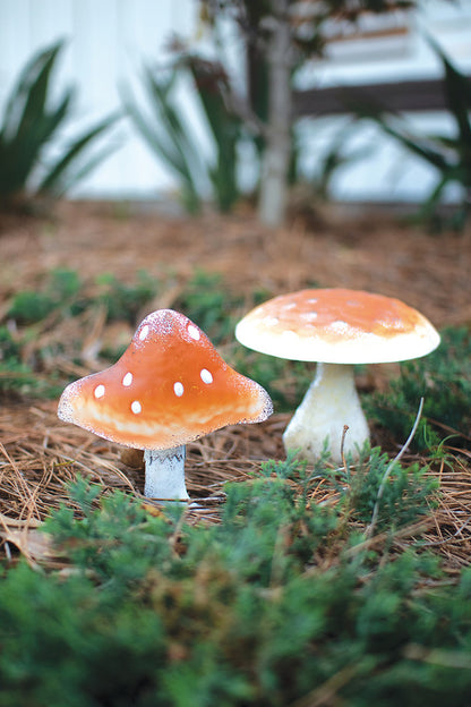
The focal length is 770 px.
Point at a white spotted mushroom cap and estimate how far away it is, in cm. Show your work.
Location: (164, 389)
Endpoints: (60, 402), (257, 384)
Size in pixels = sqrt((257 - 60)^2 + (402 - 384)^2) = 198 px
Real size: about 14.9 cm
Distance = focal length * real size / size in pixels = 770 * 14.9 / 198 = 57.9 cm
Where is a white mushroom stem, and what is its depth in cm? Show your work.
Location: (328, 416)
Endpoints: (313, 460), (345, 365)
Size in pixels = sqrt((345 - 313)^2 + (460 - 365)^2) = 100 px
Real size: about 9.1 cm
Distance = focal length * real size / size in pixels = 770 * 9.1 / 100 = 70.1 cm
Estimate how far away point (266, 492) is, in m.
0.570
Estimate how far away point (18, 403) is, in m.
0.809
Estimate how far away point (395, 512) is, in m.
0.562
